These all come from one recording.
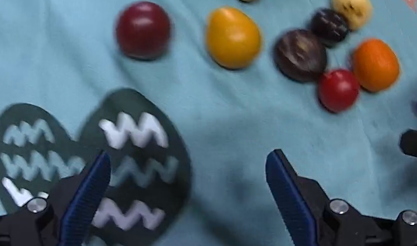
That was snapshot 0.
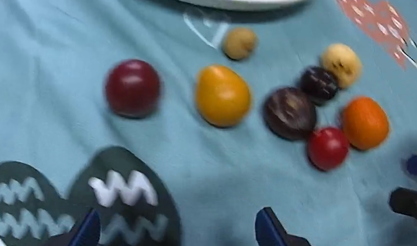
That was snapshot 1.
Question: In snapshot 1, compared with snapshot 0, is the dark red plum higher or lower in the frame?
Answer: lower

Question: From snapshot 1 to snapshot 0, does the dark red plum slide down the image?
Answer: no

